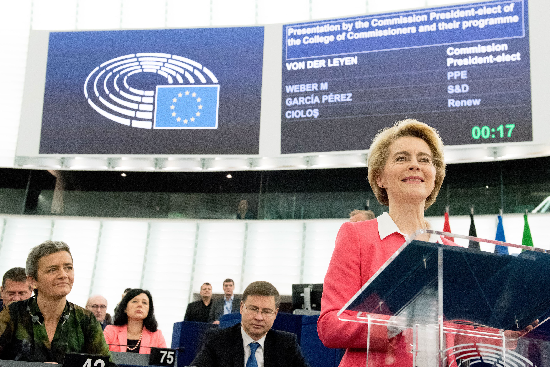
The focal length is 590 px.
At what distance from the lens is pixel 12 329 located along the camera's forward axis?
2.76 m

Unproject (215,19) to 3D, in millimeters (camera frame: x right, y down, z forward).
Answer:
(-1157, -3196, 11614)

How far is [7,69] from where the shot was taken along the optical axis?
472 inches

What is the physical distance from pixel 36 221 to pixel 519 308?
38.6 ft

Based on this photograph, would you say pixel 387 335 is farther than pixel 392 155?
No

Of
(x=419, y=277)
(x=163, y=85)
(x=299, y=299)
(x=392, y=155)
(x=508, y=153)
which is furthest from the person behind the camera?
(x=163, y=85)

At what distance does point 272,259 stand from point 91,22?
19.7 ft

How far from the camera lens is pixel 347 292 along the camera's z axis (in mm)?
1262

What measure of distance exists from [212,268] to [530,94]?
243 inches

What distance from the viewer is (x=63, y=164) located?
10.8 metres

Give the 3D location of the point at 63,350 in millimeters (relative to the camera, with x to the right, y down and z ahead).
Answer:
(-996, 789, 2815)

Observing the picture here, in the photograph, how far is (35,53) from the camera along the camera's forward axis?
10.8m

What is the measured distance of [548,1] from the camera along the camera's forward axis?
27.2ft

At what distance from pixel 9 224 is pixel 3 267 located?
0.85 metres

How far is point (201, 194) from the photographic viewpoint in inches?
449

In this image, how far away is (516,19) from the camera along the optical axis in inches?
333

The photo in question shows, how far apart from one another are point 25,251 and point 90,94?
3463 mm

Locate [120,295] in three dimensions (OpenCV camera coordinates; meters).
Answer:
(-2.89, 2.10, 11.15)

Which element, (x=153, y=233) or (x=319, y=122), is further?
(x=153, y=233)

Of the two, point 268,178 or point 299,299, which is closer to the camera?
point 299,299

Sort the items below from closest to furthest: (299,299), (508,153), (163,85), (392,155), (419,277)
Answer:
(419,277) < (392,155) < (299,299) < (508,153) < (163,85)

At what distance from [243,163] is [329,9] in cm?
329

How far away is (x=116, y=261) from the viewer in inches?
449
